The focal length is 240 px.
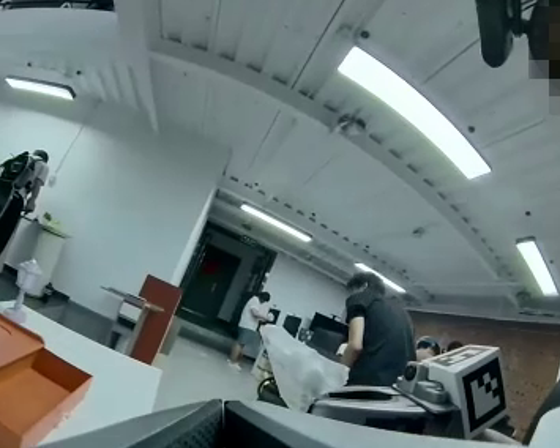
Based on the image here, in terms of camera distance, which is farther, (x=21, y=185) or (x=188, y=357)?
(x=188, y=357)

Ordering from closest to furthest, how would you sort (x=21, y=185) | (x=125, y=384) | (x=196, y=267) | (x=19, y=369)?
(x=19, y=369) < (x=125, y=384) < (x=21, y=185) < (x=196, y=267)

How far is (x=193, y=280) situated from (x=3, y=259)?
3.167m

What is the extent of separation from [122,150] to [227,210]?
2.229 metres

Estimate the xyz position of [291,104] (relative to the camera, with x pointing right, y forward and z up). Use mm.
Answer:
(117, 1990, 980)

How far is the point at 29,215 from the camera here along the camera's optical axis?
1890 mm

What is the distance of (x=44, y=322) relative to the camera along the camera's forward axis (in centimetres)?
46.9

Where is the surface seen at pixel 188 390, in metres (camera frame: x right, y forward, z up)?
(-0.903, 1.953, -1.737)

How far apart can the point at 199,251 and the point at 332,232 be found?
97.56 inches

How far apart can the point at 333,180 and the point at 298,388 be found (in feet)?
9.930

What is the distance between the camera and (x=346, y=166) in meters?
2.742

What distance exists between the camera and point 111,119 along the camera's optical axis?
261.4 centimetres

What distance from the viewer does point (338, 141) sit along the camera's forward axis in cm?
217.4

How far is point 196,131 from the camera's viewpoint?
2.944 metres

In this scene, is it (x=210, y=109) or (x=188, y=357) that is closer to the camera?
(x=210, y=109)

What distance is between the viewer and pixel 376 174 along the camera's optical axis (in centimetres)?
266.0

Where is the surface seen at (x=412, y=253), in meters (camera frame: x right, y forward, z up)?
(2.140, 3.781, -0.383)

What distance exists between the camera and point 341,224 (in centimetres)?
394.7

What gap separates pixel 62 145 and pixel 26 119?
0.845 m

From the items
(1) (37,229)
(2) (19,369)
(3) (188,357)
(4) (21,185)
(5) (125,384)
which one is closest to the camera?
(2) (19,369)

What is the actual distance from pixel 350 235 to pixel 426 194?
1.878 meters

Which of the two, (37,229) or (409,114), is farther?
(37,229)

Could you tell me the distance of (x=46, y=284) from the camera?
157.7 cm
